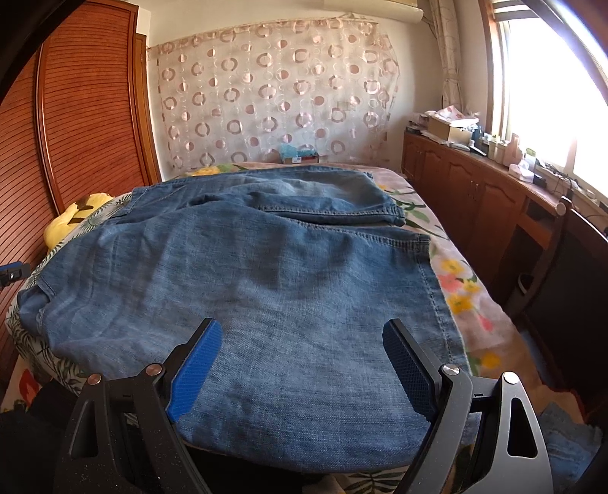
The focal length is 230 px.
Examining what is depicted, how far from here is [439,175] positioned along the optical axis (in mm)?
1384

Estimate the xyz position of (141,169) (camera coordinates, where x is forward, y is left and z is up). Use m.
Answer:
(1.111, 0.968, 0.544)

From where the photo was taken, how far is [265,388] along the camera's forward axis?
0.355 ft

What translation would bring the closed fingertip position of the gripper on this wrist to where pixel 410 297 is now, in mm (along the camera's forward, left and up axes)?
(24, -75, 11)

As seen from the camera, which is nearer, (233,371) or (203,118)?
(233,371)

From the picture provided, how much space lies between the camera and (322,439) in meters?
0.086

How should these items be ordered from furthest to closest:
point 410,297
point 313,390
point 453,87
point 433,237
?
1. point 453,87
2. point 433,237
3. point 410,297
4. point 313,390

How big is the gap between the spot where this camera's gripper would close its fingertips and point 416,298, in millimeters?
82

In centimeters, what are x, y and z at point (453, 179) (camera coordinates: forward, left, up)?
(124.0, -96.6, 51.8)

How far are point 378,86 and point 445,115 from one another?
627 millimetres

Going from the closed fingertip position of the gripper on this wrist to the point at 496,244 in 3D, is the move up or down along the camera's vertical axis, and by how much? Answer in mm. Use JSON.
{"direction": "up", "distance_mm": 119}

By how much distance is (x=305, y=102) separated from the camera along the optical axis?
1698mm

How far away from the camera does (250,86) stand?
1593 mm

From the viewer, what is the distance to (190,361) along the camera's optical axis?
7.9 cm

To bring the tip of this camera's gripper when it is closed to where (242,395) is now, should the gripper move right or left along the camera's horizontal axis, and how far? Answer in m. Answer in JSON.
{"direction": "left", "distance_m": 0.032}

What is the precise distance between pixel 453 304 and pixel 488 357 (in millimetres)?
153

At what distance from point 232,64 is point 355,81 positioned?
41.53 inches

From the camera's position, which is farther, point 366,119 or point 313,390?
point 366,119

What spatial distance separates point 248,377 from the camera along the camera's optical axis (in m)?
0.114

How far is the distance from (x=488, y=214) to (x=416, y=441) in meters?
1.319

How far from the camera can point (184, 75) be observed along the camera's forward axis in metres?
1.459

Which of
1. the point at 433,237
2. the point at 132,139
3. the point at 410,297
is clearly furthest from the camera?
the point at 132,139

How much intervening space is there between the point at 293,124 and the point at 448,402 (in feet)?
7.053

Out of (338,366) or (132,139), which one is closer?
(338,366)

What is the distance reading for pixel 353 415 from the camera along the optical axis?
0.096 metres

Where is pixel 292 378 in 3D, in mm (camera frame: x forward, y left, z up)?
(114, 5, -62)

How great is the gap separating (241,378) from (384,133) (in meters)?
2.192
